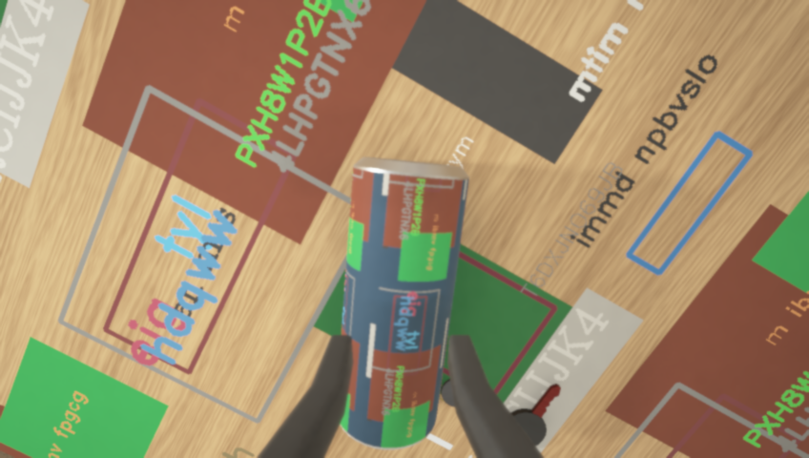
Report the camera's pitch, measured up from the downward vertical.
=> roughly 12 degrees
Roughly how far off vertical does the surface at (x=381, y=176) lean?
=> roughly 65 degrees
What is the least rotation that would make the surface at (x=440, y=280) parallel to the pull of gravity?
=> roughly 48 degrees
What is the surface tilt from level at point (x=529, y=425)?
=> roughly 0 degrees
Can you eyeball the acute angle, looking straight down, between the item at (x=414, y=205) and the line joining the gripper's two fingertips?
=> roughly 84 degrees
